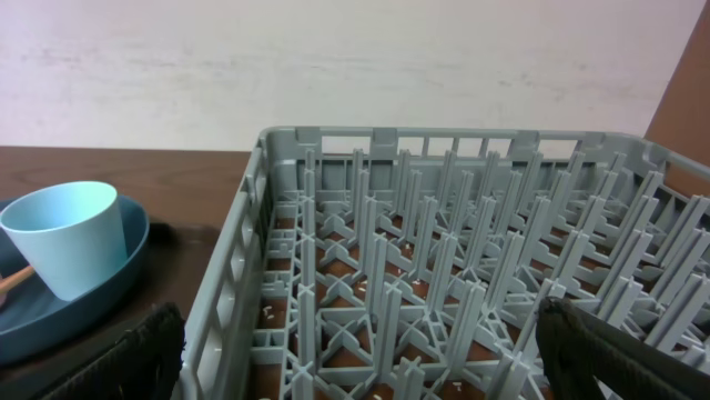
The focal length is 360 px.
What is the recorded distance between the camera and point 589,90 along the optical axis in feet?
1.879

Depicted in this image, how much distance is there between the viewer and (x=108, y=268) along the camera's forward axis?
300 mm

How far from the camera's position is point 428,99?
57.6cm

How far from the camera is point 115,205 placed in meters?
0.299

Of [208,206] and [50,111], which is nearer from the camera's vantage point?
[208,206]

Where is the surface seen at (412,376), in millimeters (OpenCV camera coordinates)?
(41, 120, 243)

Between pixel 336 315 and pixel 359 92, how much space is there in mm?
379

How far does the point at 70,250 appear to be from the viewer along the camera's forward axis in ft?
0.882

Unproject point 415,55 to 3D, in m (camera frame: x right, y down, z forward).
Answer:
(0.096, -0.216, 0.541)

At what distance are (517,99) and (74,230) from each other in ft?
1.955

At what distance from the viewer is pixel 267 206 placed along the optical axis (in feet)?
1.277

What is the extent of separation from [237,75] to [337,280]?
14.75 inches

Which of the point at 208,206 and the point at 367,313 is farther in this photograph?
the point at 208,206

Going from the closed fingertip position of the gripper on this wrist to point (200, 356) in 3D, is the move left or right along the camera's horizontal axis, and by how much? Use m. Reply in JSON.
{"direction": "left", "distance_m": 0.074}

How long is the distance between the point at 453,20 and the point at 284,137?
0.308m

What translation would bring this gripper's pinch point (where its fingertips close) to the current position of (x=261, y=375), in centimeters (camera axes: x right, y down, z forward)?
(-6.6, 9.4, 16.8)

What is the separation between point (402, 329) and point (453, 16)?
1.464ft

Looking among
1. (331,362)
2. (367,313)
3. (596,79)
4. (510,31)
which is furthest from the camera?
(596,79)

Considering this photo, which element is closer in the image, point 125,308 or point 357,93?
point 125,308

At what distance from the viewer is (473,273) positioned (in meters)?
0.353

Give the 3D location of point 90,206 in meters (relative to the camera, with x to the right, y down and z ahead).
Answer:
(-0.228, 0.007, 0.311)

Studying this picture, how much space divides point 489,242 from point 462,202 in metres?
0.052

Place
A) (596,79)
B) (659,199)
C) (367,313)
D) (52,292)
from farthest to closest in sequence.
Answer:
(596,79), (659,199), (52,292), (367,313)

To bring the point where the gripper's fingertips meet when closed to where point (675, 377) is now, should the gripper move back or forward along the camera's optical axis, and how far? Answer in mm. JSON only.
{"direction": "back", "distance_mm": 37}

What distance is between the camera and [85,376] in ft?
0.205

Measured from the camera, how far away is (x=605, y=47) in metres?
0.540

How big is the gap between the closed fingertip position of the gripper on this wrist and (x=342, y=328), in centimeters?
19.7
